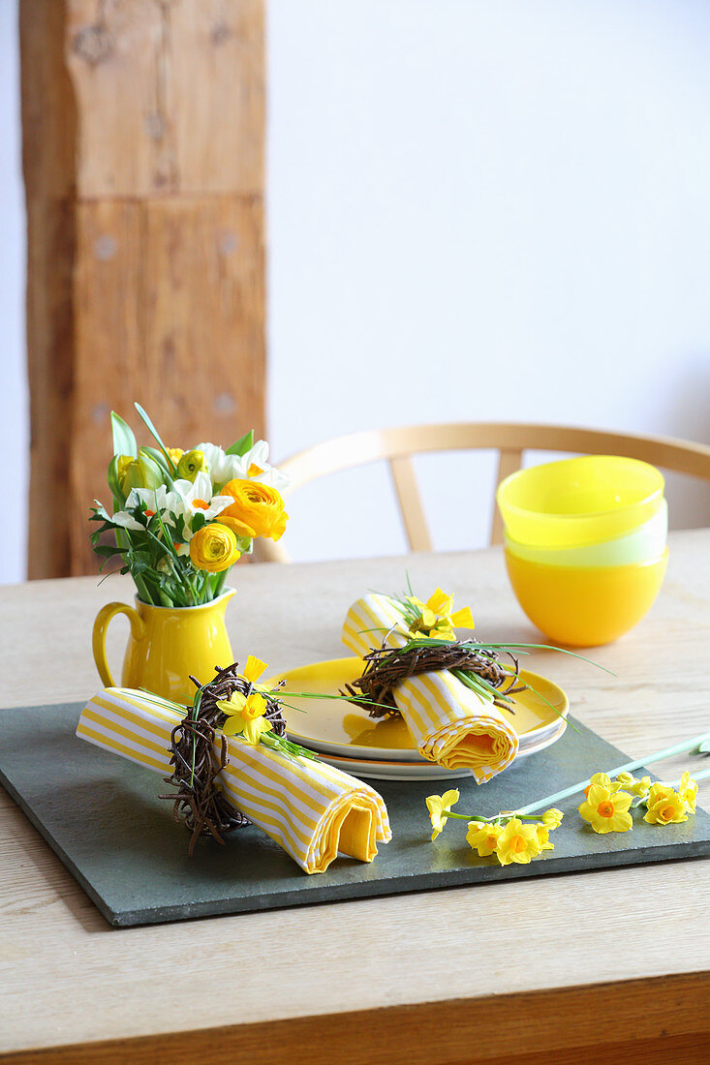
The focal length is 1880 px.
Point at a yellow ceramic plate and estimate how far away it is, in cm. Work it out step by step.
Position in the image: (389, 731)
Opposite edges: (285, 712), (566, 714)
Apparent span = sqrt((566 - 285)^2 + (714 - 712)^2) = 281 px
Physical span: about 20.7 cm
Depth = focal length * physical span / apparent span = 1880 * 20.7 / 281 = 138.5 cm
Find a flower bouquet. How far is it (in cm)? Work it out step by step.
Position in the image: (180, 551)
Opposite edges: (152, 691), (201, 444)
Apparent span = sqrt((201 - 152)^2 + (691 - 444)^2) = 252 px
Physical span: about 18.7 cm
Depth = focal length * physical span / apparent span = 1880 * 18.7 / 252 = 139.5 cm
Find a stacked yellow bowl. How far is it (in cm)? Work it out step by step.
Position in the image: (584, 544)
Opposite edges: (584, 645), (586, 455)
Apparent span = sqrt((586 - 584)^2 + (645 - 455)^2) = 190 px
Physical span: about 16.3 cm
Depth = focal length * physical span / apparent span = 1880 * 16.3 / 190 = 161.3 cm
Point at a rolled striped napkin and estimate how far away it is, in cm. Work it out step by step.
Position in the image: (254, 781)
Opposite edges: (87, 705), (385, 841)
Apparent span = sqrt((385 - 87)^2 + (841 - 705)^2) = 328 px
Physical span: about 21.1 cm
Depth = focal length * physical span / apparent span = 1880 * 21.1 / 328 = 120.9 cm
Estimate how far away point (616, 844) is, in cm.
123.2
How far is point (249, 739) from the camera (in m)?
1.232
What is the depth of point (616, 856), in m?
1.224
